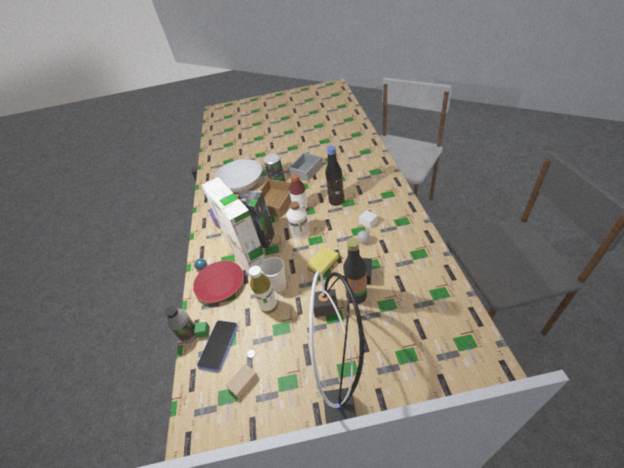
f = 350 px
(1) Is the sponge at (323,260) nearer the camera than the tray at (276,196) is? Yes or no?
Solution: Yes.
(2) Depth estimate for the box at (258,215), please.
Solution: Roughly 1085 millimeters.
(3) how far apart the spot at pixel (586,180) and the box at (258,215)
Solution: Roughly 1240 millimeters.
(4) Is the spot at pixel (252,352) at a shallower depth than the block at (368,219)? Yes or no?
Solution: Yes.
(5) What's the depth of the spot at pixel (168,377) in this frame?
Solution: Roughly 1888 millimeters.
